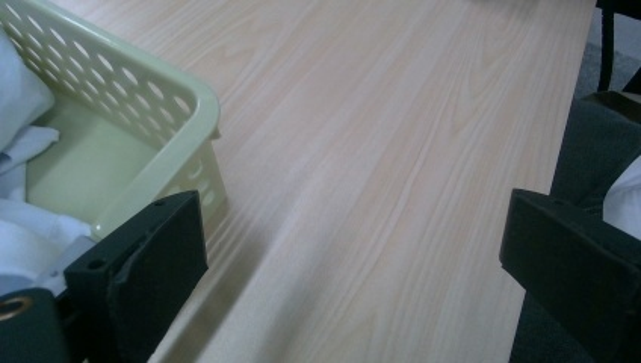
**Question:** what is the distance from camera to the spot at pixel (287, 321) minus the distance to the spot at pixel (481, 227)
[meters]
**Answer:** -0.034 m.

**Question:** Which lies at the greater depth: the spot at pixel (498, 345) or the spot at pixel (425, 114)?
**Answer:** The spot at pixel (425, 114) lies farther out.

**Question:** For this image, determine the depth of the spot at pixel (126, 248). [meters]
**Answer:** 0.062 m.

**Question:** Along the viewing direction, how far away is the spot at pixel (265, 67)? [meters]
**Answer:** Around 0.250 m.

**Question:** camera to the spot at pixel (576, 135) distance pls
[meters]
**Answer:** 0.327 m from the camera.

